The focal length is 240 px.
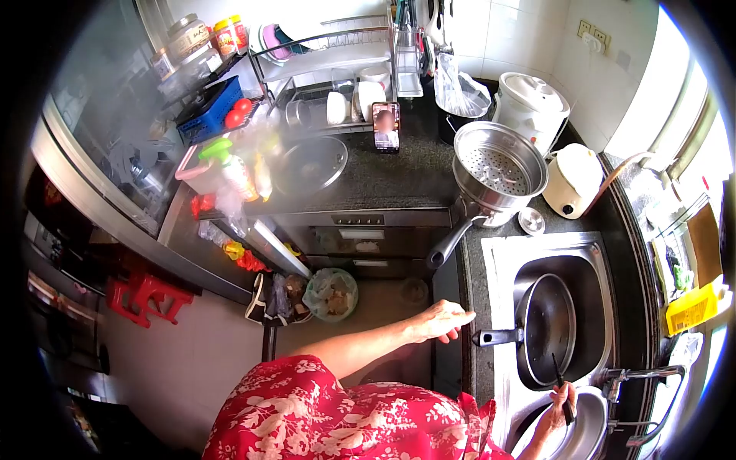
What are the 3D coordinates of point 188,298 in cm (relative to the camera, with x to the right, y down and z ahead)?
(-140.8, 48.8, 125.8)

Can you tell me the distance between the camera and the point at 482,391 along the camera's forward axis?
375mm

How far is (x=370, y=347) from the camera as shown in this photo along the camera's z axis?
1.058 ft

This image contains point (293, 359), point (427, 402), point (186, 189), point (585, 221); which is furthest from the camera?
point (186, 189)

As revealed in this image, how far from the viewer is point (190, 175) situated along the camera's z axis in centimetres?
52.7

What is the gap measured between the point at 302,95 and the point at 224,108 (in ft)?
1.166

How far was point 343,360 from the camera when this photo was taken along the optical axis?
30.2cm

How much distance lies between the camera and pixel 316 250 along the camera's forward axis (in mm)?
1057

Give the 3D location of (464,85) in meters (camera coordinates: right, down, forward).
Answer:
(0.256, -0.442, 0.575)

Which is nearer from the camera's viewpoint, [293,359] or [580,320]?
[293,359]

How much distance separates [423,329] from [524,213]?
16.54 inches

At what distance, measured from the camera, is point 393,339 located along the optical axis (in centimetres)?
32.9

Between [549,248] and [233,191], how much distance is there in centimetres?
93.4

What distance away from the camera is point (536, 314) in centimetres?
58.4

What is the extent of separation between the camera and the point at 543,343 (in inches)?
21.26

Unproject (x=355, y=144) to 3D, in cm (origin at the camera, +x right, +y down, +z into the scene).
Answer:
(-7.6, -27.8, 71.0)

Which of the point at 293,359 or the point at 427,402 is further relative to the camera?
the point at 293,359

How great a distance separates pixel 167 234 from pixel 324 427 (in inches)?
30.59

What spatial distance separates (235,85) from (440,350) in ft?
4.684

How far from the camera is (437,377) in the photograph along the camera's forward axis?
0.975 metres

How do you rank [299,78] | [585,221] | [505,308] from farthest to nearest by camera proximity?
[299,78], [585,221], [505,308]

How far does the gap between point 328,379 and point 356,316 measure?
1.224 metres

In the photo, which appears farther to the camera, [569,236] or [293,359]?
[569,236]
